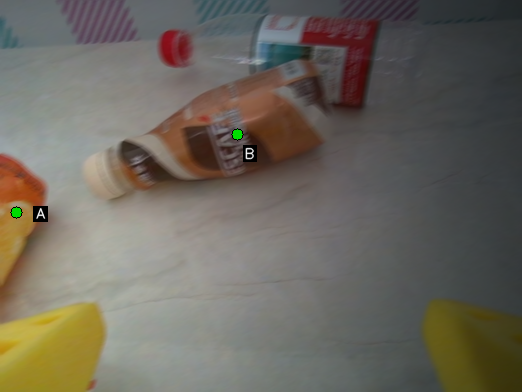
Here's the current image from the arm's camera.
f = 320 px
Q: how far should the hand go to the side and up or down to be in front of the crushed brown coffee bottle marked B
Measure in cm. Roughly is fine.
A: Left: 1 cm and up: 2 cm.
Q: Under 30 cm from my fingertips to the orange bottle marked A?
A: Yes.
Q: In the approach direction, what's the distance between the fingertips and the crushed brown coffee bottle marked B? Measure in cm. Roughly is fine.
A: 12 cm.
